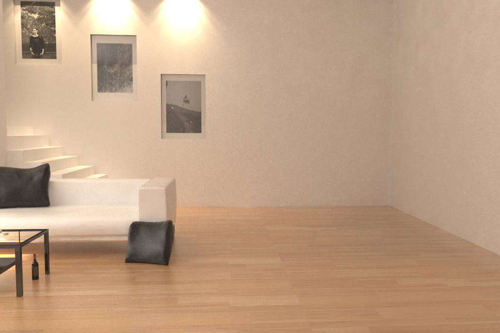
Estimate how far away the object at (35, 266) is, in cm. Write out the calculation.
Edges: (34, 253), (35, 279)
Physical span ≈ 24.2 cm
Span in the image = √((35 - 34)² + (279 - 253)²) = 26 px
Focal length ≈ 530 px
Distance from the camera = focal length × physical span / span in the image = 530 × 24.2 / 26 = 493.3 cm
